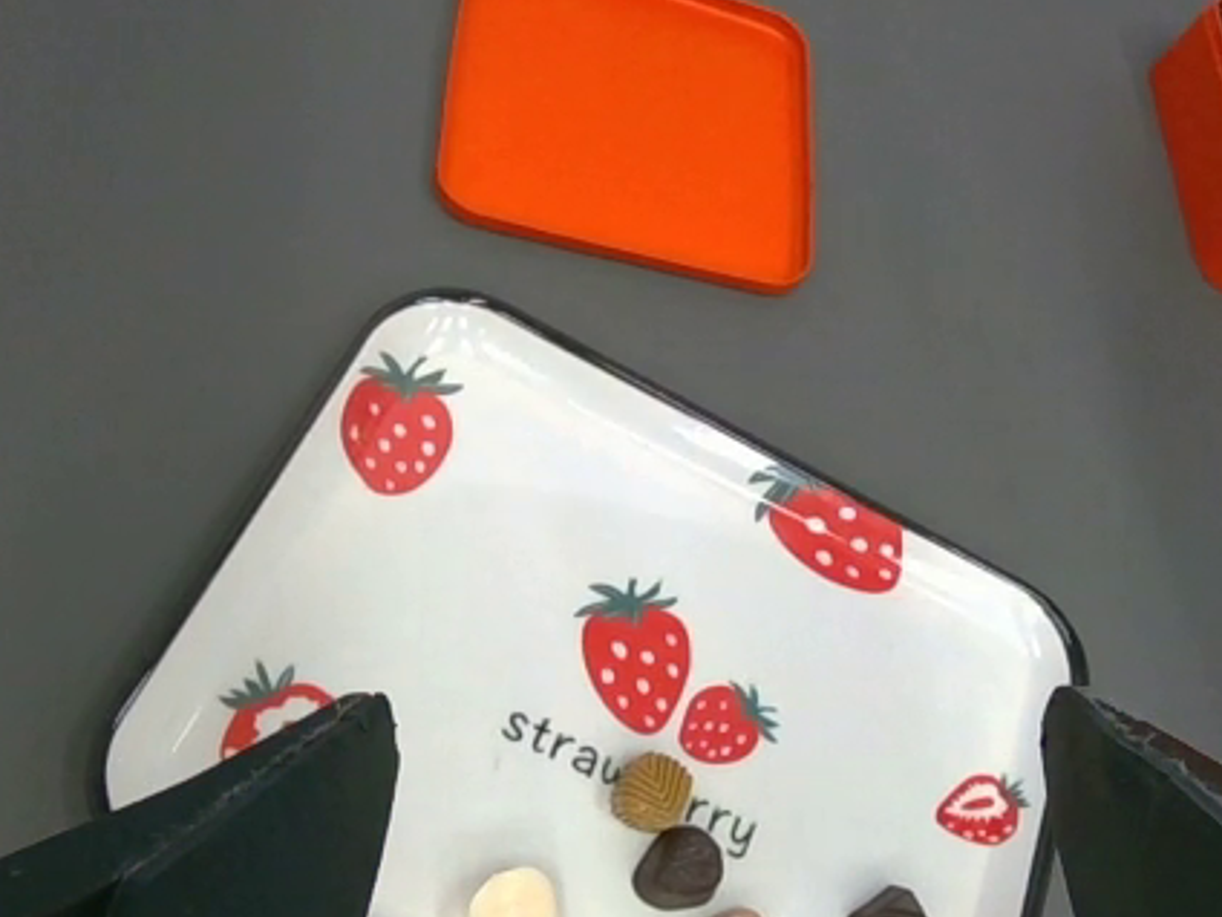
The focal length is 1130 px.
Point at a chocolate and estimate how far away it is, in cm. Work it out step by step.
Position in the image: (681, 869)
Endpoints: (660, 910), (700, 830)
Size in the image = sqrt((700 - 660)^2 + (910 - 830)^2) = 89 px
Physical size ≈ 3.3 cm
Depth = focal length * physical size / size in the image = 1130 * 3.3 / 89 = 41.9 cm
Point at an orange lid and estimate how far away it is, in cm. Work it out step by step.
Position in the image: (623, 108)
Endpoints: (449, 67), (811, 151)
Size in the image = sqrt((811 - 449)^2 + (151 - 67)^2) = 372 px
Physical size ≈ 18.9 cm
Depth = focal length * physical size / size in the image = 1130 * 18.9 / 372 = 57.4 cm
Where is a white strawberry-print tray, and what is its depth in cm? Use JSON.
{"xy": [525, 557], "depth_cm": 45.8}
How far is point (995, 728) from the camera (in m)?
0.50
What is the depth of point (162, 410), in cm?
43.2
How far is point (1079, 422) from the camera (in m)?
0.59
